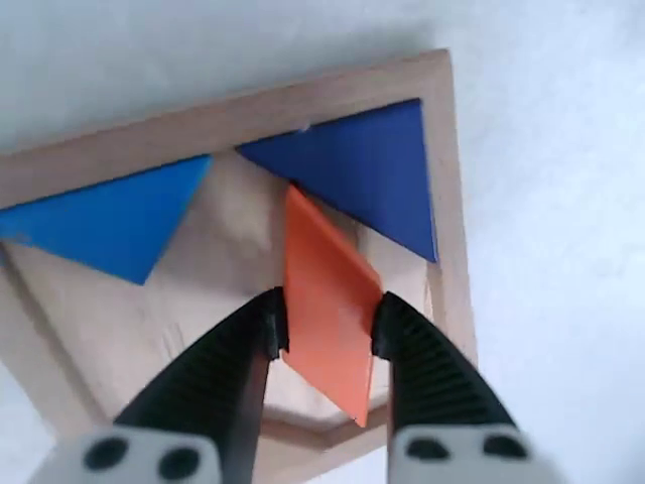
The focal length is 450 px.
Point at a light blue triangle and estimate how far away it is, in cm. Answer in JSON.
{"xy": [112, 216], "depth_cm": 10.8}
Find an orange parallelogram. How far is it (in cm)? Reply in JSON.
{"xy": [323, 253], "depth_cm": 12.1}
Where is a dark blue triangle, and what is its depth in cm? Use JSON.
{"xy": [363, 171], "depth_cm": 12.1}
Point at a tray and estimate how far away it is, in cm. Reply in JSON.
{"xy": [303, 101], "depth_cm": 11.2}
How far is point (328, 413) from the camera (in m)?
0.157
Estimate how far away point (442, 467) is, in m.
0.071
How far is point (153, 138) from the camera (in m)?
0.105
